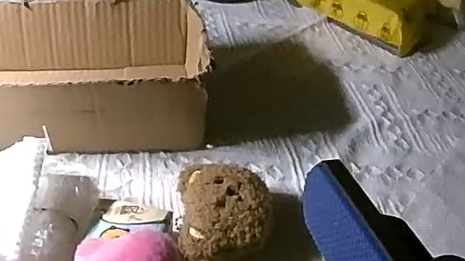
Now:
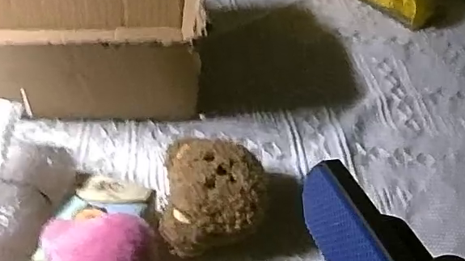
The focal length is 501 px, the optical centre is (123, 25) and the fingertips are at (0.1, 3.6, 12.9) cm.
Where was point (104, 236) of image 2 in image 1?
[133, 250]
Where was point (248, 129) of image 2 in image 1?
[252, 155]
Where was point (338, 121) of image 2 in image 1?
[333, 144]
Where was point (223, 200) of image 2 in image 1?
[234, 217]
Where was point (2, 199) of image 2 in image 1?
[36, 224]
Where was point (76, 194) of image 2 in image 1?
[101, 218]
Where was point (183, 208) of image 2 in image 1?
[198, 226]
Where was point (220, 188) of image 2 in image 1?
[230, 207]
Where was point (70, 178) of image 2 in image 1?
[95, 205]
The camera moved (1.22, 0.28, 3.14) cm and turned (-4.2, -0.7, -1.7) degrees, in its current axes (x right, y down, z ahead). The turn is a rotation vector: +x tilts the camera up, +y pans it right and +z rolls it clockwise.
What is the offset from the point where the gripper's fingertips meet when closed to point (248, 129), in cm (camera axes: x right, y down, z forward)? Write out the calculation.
Match in image 1: (252, 155)
Lens distortion: small
With the camera's turn undone = (252, 155) rotated by (4.2, 0.7, 1.7) degrees = (253, 121)
Shift in y = 121 - 129 = -8 px, too small to triangulate
Depth by eye ~ 31.3 cm
Right of the camera ~ 8.1 cm
Down from the camera ~ 6.8 cm
From the fingertips = (right, down, depth) - fingertips = (8.1, 6.8, 31.3) - (0.1, 3.6, 12.9) = (8.0, 3.2, 18.4) cm
Between the fingers? no
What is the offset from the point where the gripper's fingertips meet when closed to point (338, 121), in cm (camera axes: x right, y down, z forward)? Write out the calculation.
Match in image 1: (333, 144)
Lens distortion: too large to triangulate
Depth by eye ~ 31.1 cm
Right of the camera ~ 14.5 cm
Down from the camera ~ 6.5 cm
From the fingertips = (right, down, depth) - fingertips = (14.5, 6.5, 31.1) - (0.1, 3.6, 12.9) = (14.4, 2.9, 18.2) cm
Between the fingers? no
